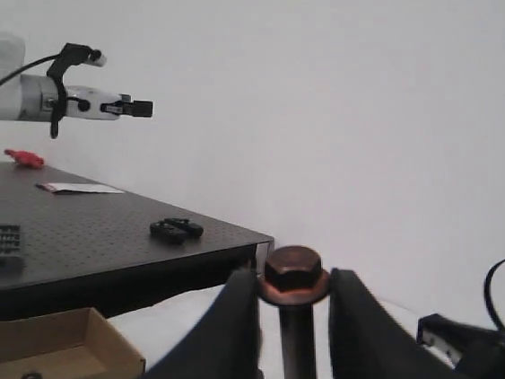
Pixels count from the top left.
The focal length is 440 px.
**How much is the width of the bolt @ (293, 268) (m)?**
around 0.015 m

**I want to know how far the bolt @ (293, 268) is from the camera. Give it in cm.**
around 11.1 cm

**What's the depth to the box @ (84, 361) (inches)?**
around 21.0 in

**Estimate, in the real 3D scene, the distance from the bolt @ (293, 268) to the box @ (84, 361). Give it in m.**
around 0.525 m

